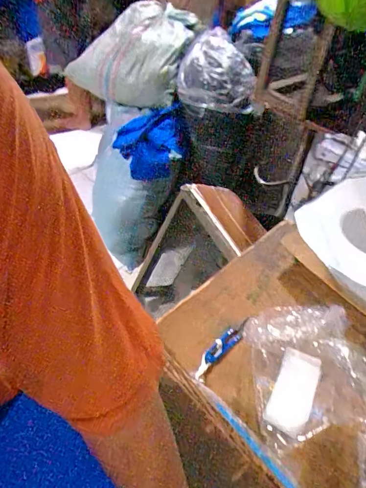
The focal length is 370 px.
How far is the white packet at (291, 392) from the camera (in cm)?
63.1
